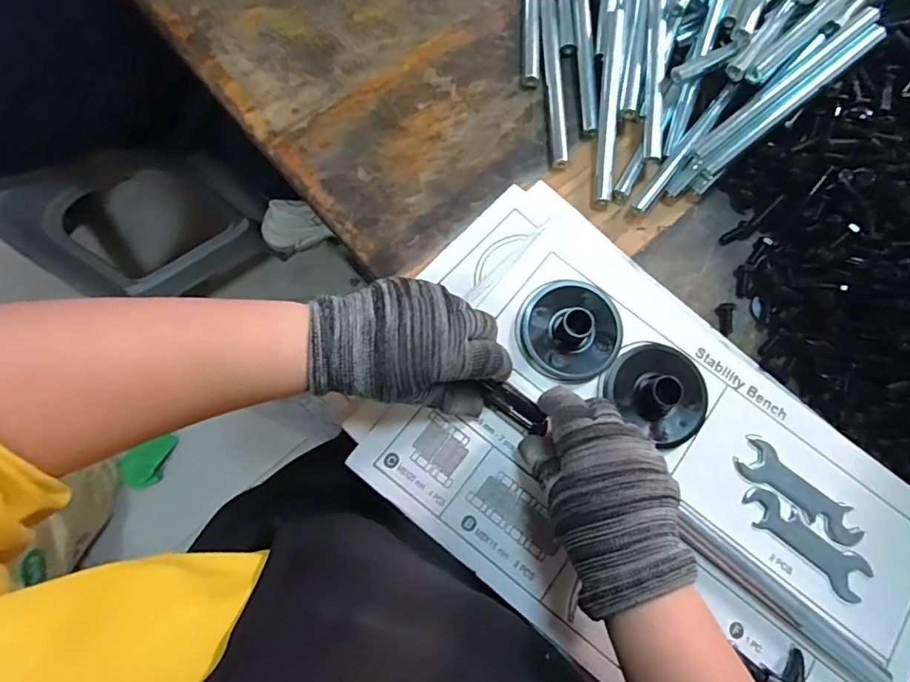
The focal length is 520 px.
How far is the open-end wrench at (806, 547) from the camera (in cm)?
34.7
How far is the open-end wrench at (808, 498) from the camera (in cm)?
35.6
